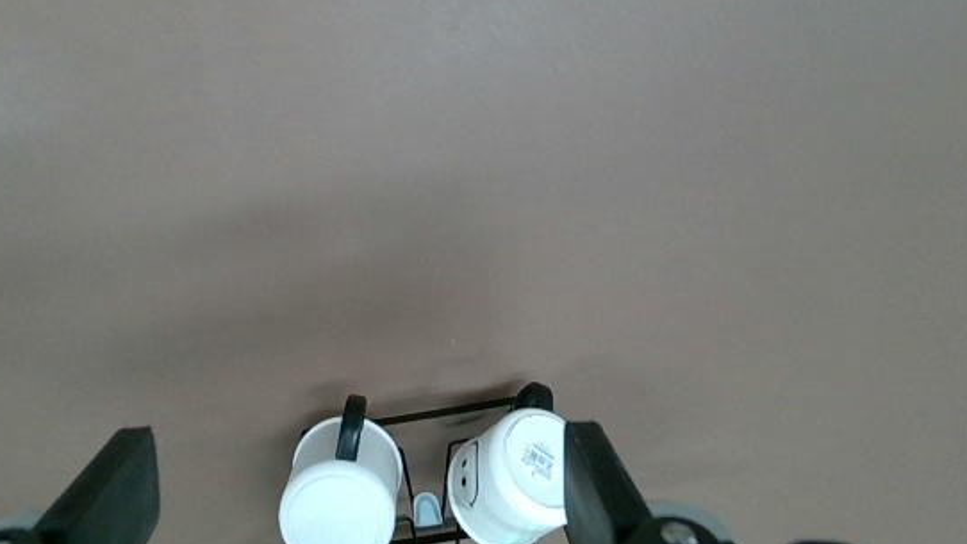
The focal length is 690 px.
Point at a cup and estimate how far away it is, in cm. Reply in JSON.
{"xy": [338, 503], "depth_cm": 51.4}
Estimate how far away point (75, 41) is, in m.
0.607
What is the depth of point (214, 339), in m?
0.649
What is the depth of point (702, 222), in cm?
63.6
